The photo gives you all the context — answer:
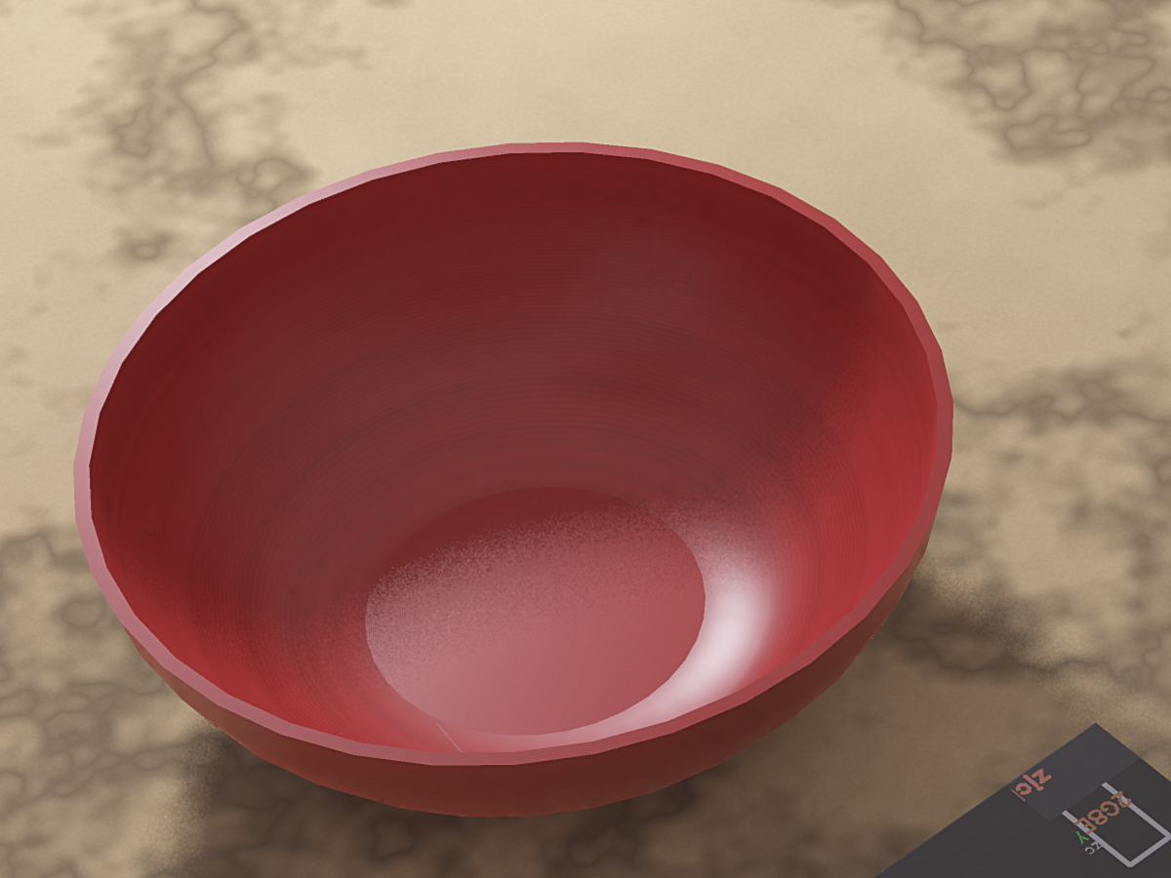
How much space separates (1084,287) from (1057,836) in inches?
7.27

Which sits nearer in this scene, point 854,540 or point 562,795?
point 562,795

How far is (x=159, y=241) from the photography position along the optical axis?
1.059 metres

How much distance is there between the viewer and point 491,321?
1.002 m

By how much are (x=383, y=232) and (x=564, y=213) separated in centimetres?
3.6

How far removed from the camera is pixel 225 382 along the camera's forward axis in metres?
0.982

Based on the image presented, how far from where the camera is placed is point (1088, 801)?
34.46 inches

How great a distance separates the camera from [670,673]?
0.952m

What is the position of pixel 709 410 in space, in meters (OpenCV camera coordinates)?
(0.025, -0.006, 0.990)

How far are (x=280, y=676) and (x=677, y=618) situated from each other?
7.7cm

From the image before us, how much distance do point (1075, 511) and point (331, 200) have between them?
158 millimetres

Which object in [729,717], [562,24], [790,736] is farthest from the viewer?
[562,24]

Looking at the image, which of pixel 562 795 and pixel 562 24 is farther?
pixel 562 24

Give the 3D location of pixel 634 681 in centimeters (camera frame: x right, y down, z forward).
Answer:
(0.9, 4.6, 95.2)

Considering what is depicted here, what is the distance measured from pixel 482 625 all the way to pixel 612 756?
0.092 metres

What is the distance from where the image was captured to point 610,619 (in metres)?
0.964

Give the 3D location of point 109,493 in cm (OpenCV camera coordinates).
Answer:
(-9.0, 1.0, 94.7)

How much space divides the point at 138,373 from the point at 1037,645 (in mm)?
179

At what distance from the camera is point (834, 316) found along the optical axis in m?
0.972

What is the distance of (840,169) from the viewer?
1.056 metres

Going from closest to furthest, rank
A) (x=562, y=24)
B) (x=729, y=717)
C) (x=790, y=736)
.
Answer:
1. (x=729, y=717)
2. (x=790, y=736)
3. (x=562, y=24)

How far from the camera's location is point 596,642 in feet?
3.149
